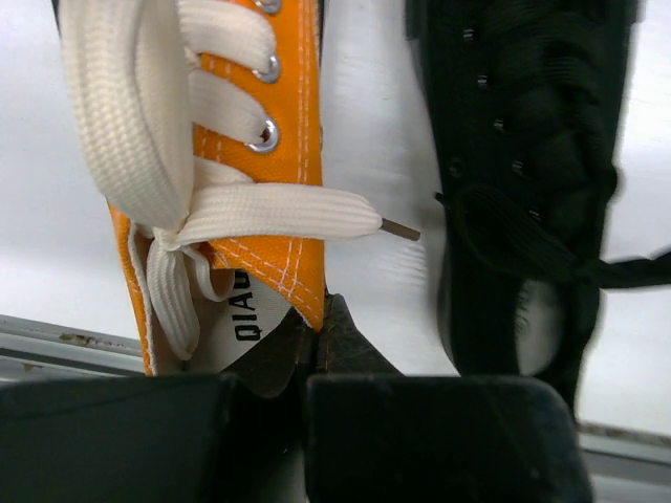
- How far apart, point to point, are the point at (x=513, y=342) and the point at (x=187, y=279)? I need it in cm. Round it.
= 12
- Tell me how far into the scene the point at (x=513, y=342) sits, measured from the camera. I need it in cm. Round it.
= 16
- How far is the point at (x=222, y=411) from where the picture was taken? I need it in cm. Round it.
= 4
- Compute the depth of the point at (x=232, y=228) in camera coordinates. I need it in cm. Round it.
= 10
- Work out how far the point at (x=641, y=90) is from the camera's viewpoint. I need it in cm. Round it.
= 19
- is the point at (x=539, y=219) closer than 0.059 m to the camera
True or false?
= false
